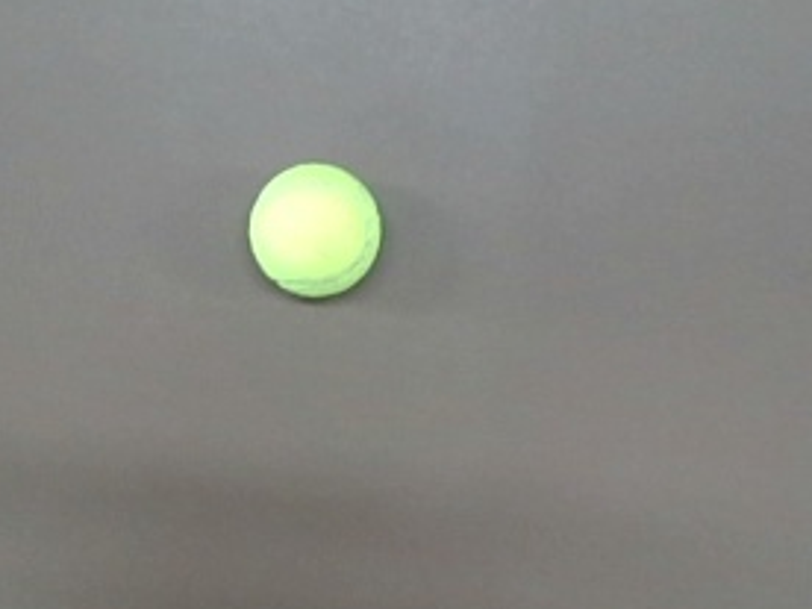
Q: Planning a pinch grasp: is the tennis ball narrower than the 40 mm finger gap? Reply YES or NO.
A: NO
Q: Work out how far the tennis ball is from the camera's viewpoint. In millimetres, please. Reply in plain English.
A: The range from the camera to the tennis ball is 552 mm.
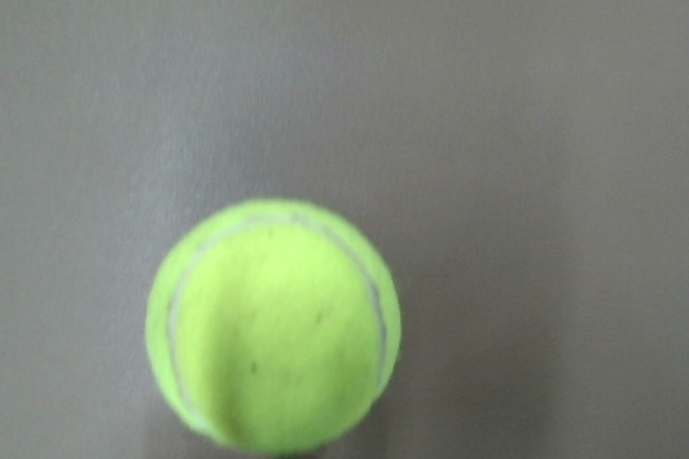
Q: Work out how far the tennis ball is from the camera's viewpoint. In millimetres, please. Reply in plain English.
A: The range from the camera to the tennis ball is 108 mm.
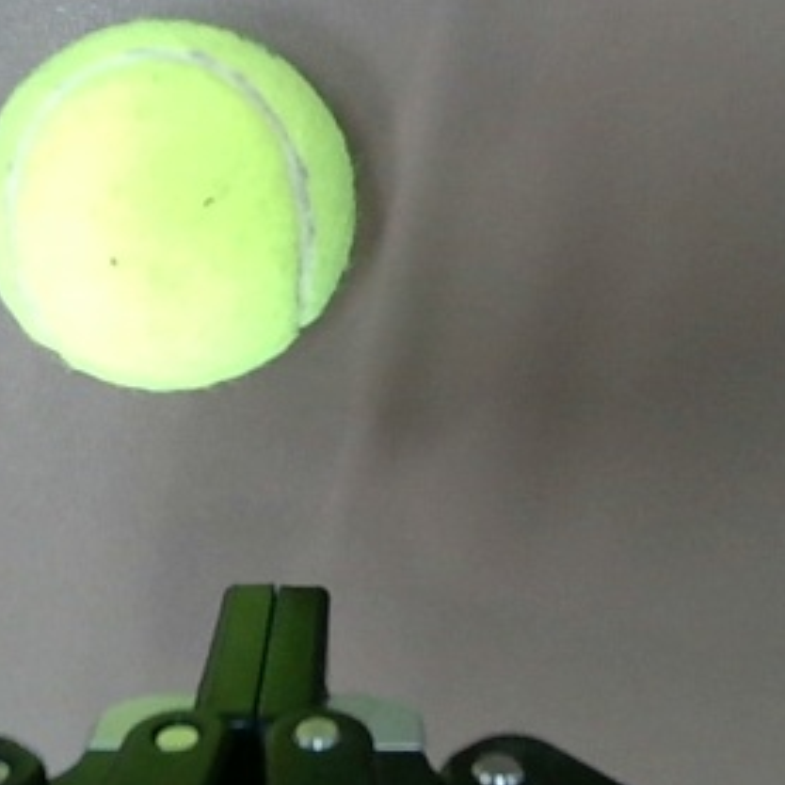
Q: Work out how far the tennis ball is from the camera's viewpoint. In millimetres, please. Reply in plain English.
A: The range from the camera to the tennis ball is 175 mm.
